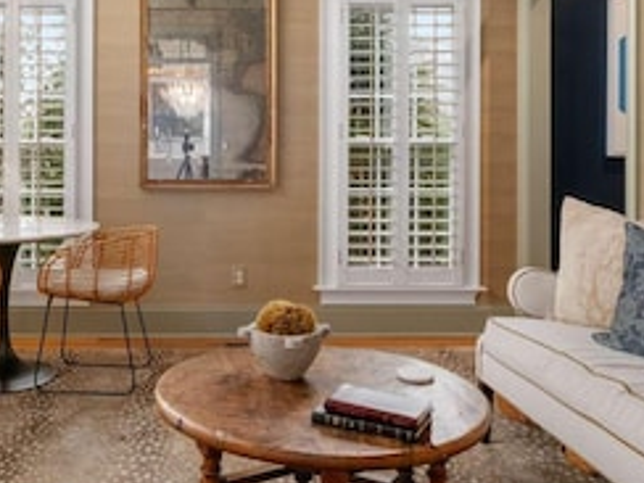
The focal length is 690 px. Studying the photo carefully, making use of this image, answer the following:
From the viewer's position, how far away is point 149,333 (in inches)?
164

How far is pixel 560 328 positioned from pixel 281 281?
1838mm

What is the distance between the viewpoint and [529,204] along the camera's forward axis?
172 inches

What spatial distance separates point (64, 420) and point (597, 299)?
220 cm

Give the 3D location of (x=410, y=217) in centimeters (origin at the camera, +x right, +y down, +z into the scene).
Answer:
(50, -17, 437)

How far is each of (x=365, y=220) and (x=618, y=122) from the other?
1724mm

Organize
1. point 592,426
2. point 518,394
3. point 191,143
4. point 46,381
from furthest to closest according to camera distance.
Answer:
point 191,143 > point 46,381 > point 518,394 > point 592,426

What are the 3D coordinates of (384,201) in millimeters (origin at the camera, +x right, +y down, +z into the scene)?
(346, -264, 4340)

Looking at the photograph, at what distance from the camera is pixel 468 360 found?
4.04m

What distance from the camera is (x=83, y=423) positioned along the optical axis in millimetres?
2905

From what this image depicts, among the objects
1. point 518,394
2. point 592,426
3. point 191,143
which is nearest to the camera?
point 592,426

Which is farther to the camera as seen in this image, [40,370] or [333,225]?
[333,225]

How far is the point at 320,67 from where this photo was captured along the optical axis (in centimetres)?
415

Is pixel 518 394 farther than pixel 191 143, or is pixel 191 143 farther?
pixel 191 143

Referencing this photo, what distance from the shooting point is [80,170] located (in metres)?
3.97

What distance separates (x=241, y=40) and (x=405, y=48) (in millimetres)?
1004

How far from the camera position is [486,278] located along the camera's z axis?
4491mm

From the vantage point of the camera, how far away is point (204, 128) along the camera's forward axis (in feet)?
13.3

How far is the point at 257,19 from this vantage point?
402cm

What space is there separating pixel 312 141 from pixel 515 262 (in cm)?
145

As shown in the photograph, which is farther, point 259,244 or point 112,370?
point 259,244

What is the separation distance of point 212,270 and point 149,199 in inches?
23.0

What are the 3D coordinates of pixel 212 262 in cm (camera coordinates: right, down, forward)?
(-69, 12, 420)
